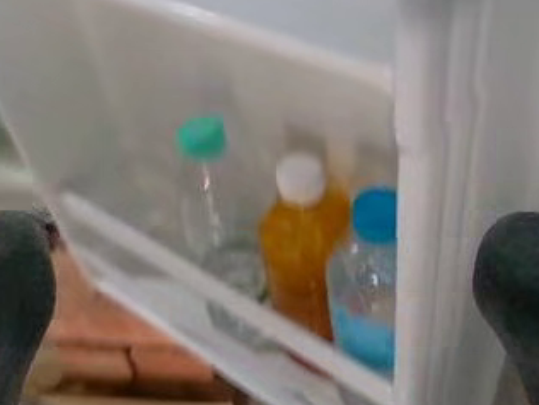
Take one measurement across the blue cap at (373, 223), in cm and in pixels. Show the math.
True size ≈ 3.0 cm
Opposite edges: (373, 188), (373, 243)
Size in the image = 243 − 188 = 55 px
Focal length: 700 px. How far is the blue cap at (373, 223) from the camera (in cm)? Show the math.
Distance = focal length × true size ÷ size in the image = 700 × 3.0 ÷ 55 = 38.2 cm
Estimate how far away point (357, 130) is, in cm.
38.7
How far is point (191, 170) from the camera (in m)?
0.467
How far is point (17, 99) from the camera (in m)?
0.514
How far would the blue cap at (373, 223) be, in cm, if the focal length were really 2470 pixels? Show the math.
Distance = focal length × true size ÷ size in the image = 2470 × 3.0 ÷ 55 = 134.7 cm
